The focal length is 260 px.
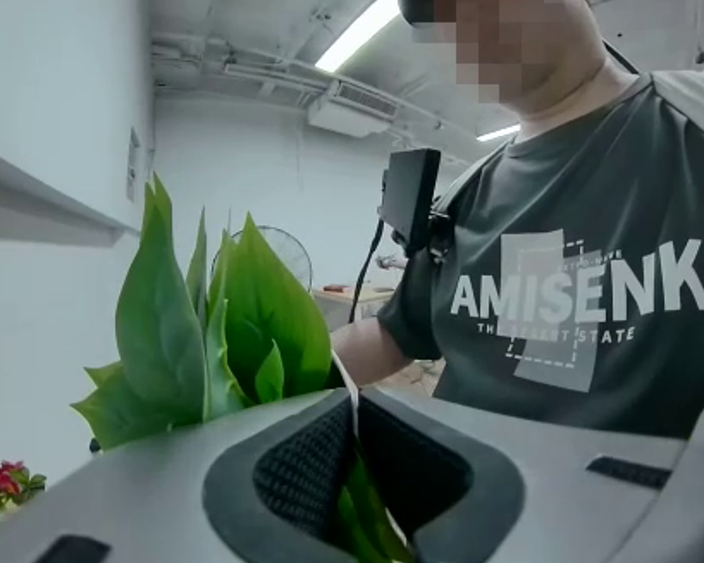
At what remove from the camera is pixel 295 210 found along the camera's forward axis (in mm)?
3156

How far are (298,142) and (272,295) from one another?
3530mm

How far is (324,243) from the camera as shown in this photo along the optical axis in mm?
3414

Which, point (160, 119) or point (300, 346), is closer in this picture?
point (300, 346)

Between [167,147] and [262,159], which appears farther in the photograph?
[262,159]

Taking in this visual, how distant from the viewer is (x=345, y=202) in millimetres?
3523

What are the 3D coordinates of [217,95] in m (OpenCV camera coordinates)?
(-1.619, -2.209, 2.467)

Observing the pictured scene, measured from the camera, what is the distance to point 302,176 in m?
3.16

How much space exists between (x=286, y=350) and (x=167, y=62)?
3542mm

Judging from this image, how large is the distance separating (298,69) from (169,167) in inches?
72.26

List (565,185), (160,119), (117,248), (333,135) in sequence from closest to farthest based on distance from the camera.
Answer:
(565,185)
(117,248)
(160,119)
(333,135)

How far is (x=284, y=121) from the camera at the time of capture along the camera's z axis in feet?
9.64

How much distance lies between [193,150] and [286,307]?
3.24 metres

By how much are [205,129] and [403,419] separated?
3.42 metres

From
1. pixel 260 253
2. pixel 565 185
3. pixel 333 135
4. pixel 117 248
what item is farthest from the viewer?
pixel 333 135

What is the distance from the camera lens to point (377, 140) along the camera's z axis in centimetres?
369.8

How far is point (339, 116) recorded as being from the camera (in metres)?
2.94

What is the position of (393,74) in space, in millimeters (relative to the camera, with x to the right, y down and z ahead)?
(492, -2451, 2535)

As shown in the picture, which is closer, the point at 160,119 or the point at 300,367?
the point at 300,367

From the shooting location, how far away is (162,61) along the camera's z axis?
183.6 centimetres

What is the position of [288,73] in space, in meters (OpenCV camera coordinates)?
(-0.753, -2.429, 2.462)

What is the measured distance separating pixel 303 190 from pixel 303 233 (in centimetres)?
56.3

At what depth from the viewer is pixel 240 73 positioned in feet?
7.56
